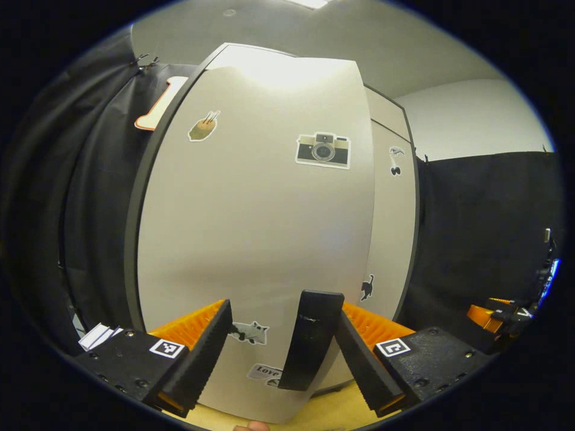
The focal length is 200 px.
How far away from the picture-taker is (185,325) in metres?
0.089

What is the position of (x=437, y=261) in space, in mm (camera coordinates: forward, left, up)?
(736, -781, -266)

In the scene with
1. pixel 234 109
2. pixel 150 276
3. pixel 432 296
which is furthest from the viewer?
pixel 432 296

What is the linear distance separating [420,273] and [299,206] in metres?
1.025

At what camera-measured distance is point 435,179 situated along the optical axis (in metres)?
0.908

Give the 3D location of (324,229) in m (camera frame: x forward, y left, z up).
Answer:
(0.167, -0.033, -0.014)

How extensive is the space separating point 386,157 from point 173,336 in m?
0.407

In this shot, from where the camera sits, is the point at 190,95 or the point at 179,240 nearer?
the point at 179,240

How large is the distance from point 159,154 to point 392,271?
422 mm

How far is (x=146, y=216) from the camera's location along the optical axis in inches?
6.43

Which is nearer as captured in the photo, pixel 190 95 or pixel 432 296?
pixel 190 95

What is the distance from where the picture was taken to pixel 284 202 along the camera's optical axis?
0.559 feet

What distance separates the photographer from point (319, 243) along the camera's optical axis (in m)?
0.165

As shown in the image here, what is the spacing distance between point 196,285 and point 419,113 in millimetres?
2696

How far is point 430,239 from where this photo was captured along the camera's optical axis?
0.862 meters

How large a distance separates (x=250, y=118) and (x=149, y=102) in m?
0.568

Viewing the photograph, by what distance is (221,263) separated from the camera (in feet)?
0.527

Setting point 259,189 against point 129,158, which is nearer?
point 259,189

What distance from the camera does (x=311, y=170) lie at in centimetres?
17.5

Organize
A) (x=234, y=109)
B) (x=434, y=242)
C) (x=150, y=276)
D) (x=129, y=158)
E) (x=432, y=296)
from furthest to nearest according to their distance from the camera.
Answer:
(x=434, y=242)
(x=432, y=296)
(x=129, y=158)
(x=234, y=109)
(x=150, y=276)

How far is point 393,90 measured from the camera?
5.660 ft

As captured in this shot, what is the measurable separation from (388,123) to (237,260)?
43.6 centimetres

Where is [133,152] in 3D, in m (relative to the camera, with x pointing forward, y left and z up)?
(0.398, 0.448, 0.213)
